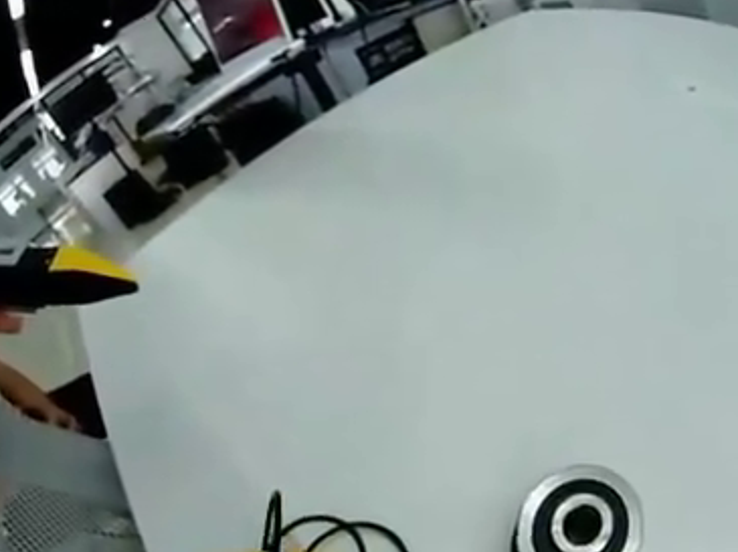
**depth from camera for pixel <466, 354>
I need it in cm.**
Close to 18.9 cm.

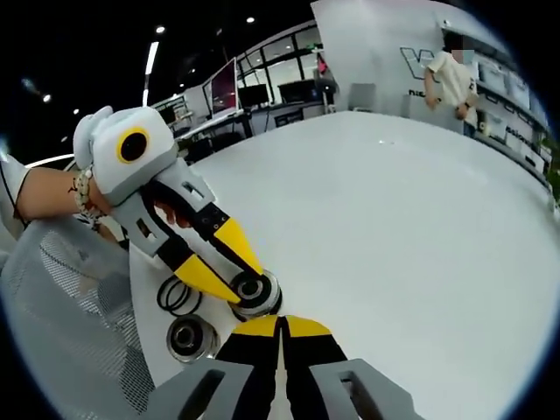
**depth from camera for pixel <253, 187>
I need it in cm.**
Close to 30.1 cm.

